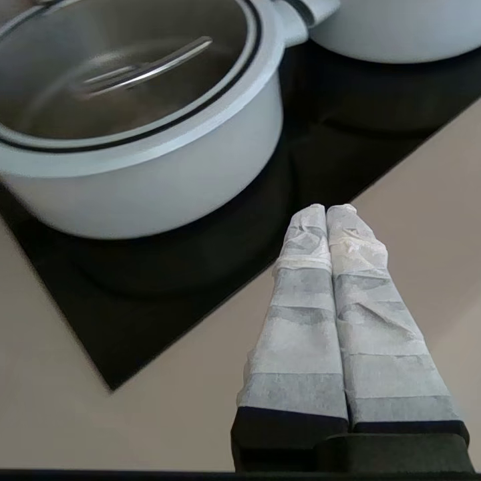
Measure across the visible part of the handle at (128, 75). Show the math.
True span ≈ 17.7 cm
Endpoints: (77, 95), (208, 46)
Span in the image = √((208 - 77)² + (95 - 46)²) = 140 px
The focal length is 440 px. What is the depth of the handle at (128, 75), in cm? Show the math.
Distance = focal length × true span / span in the image = 440 × 17.7 / 140 = 55.6 cm
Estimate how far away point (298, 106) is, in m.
0.544
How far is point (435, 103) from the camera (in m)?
0.524
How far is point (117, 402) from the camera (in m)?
0.353
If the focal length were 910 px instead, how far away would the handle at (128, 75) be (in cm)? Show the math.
Distance = focal length × true span / span in the image = 910 × 17.7 / 140 = 115.0 cm
